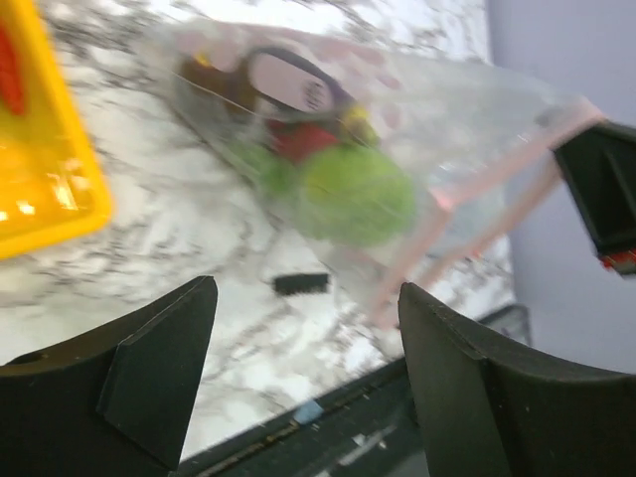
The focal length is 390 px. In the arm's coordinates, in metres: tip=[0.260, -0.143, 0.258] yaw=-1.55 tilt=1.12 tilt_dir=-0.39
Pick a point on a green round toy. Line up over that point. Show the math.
Green round toy: pixel (334, 193)
Where the gripper would land: (134, 285)
Gap right in the picture ≈ 0.100 m
Gap up in the picture ≈ 0.070 m
Picture right, in the arm's axes = (cos(yaw), sin(yaw)) = (cos(-1.55), sin(-1.55)) = (0.021, -1.000)
Picture up, in the arm's axes = (-sin(yaw), cos(yaw)) = (1.000, 0.021)
Move = gap right × picture right + gap up × picture up = 0.100 × (0.021, -1.000) + 0.070 × (1.000, 0.021) = (0.072, -0.099) m
New position = tip + move = (0.260, -0.143) + (0.072, -0.099) = (0.332, -0.242) m
Length of the move = √(0.072² + (-0.099)²) = 0.122 m
Already lined up (within 0.02 m)? 0.122 ≥ 0.02, so no
